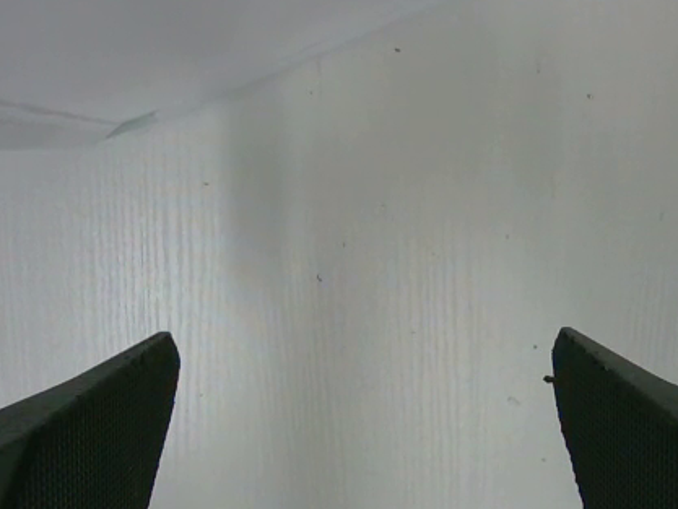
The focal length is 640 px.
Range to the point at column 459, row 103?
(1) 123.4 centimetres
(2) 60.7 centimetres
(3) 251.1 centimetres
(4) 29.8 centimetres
4
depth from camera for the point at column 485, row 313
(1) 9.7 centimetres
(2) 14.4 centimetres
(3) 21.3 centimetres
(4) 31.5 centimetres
4
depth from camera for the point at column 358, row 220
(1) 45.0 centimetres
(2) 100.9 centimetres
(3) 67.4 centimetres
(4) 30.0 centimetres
4
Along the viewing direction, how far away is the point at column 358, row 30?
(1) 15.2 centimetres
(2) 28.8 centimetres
2
